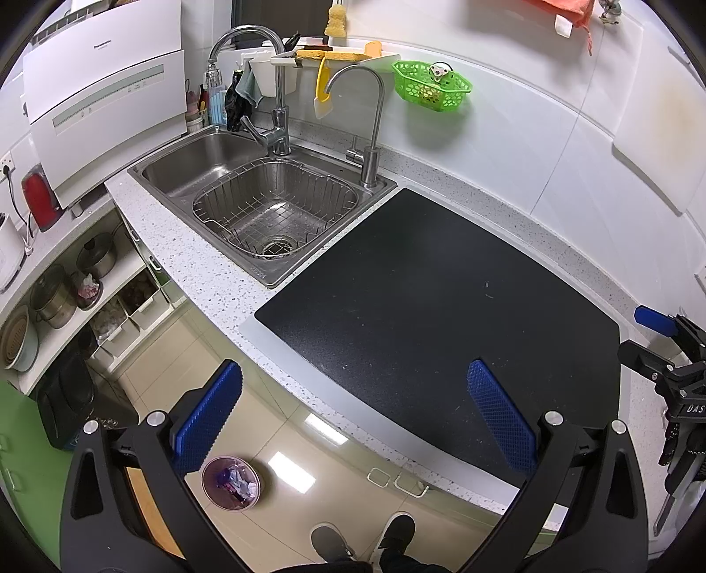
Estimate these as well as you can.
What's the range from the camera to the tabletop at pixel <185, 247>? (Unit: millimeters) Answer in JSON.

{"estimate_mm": 420}

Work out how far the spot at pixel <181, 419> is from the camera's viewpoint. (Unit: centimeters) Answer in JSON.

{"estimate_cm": 6.4}

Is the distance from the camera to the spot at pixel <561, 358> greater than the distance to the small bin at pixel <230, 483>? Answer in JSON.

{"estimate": false}

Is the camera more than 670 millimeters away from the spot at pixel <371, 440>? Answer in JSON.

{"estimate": false}

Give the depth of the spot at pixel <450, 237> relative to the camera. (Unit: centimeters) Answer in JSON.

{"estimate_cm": 50.6}

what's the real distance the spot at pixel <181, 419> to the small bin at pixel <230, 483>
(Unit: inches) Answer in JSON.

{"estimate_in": 40.4}

